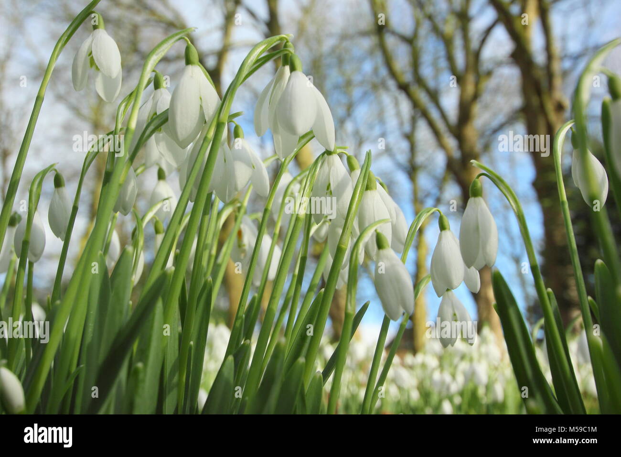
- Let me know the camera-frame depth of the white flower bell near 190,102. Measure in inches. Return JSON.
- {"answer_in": 8.8}
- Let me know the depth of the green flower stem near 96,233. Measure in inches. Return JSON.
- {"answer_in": 8.2}
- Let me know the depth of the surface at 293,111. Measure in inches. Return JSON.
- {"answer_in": 8.8}
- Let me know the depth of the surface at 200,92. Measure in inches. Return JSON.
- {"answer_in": 9.0}
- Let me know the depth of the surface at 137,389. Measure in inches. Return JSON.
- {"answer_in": 8.2}
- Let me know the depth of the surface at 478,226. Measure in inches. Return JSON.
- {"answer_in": 9.5}
